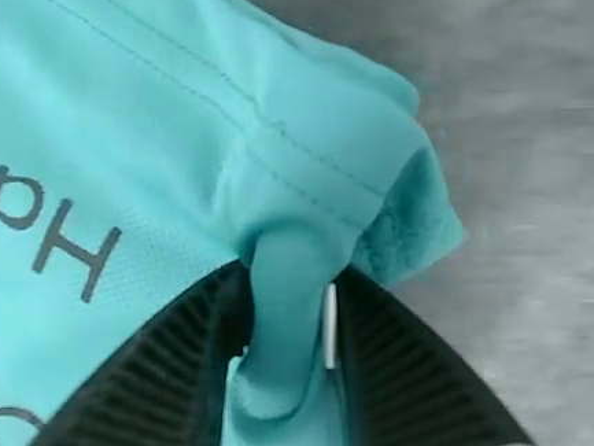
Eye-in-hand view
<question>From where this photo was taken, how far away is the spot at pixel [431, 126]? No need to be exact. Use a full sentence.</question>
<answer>The camera sees the spot at pixel [431, 126] at a depth of 0.16 m.</answer>
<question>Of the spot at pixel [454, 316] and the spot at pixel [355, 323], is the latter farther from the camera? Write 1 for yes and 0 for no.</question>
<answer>0</answer>
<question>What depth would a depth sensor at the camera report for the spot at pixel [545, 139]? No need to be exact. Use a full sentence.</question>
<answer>The spot at pixel [545, 139] has a depth from the camera of 0.15 m.</answer>
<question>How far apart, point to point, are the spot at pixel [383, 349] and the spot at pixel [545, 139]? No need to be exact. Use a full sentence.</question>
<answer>In the real scene, the spot at pixel [383, 349] and the spot at pixel [545, 139] are separated by 0.08 m, point to point.</answer>
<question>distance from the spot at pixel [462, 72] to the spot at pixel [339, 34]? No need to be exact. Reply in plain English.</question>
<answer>Straight-line distance, the spot at pixel [462, 72] to the spot at pixel [339, 34]: 0.03 m.</answer>
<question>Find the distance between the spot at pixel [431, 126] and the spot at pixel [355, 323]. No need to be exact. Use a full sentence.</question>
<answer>The distance separating the spot at pixel [431, 126] and the spot at pixel [355, 323] is roughly 0.07 m.</answer>
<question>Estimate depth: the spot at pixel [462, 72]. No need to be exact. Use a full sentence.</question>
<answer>Along the camera's viewing axis, the spot at pixel [462, 72] is 0.15 m out.</answer>
